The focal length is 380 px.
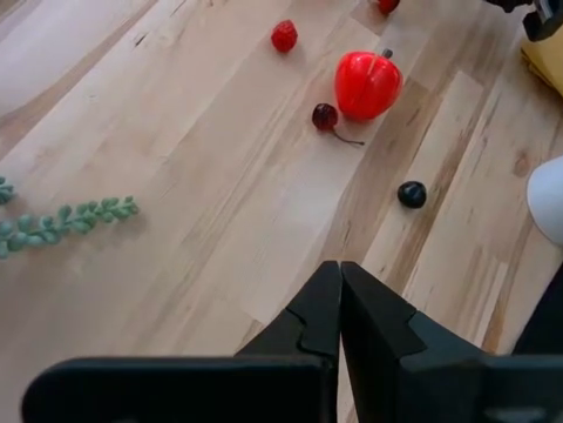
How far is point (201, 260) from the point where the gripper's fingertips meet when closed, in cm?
19.9

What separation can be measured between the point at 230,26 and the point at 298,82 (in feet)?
0.26

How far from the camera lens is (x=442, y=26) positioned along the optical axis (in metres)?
0.40

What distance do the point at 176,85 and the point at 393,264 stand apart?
0.24 metres

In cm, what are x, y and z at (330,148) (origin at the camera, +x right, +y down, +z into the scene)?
(4.4, -5.6, 33.7)

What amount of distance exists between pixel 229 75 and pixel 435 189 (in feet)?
0.70

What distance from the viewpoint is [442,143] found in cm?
36.4

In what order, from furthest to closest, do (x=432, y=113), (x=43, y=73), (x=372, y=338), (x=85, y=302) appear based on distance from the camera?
(x=432, y=113), (x=43, y=73), (x=85, y=302), (x=372, y=338)

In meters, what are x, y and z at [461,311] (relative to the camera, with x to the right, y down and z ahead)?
(0.161, 0.089, 0.326)

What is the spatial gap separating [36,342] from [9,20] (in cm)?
23.9

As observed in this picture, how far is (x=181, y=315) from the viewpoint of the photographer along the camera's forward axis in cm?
27.9

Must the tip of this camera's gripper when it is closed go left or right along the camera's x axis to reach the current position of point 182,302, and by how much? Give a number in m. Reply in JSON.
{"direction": "left", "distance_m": 0.090}

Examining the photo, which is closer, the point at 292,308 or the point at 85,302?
the point at 292,308

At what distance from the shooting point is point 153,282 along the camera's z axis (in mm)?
280

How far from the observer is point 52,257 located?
0.887 feet

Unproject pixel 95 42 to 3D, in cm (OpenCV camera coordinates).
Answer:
(-14.8, -13.4, 31.4)

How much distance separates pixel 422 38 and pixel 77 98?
1.089 ft

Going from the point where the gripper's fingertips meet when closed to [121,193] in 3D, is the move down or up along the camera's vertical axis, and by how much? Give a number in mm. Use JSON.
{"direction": "up", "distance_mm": 33}

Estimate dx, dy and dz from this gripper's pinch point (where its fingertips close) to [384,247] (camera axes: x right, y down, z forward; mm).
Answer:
(71, 11, 217)

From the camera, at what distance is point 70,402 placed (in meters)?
0.04

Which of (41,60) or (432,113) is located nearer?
(41,60)

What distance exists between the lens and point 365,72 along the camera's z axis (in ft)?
1.00

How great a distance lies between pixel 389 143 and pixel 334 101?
6.5cm

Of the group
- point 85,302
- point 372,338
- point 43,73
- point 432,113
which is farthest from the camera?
point 432,113

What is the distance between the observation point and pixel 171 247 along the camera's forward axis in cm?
28.9

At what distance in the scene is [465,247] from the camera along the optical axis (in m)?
0.34
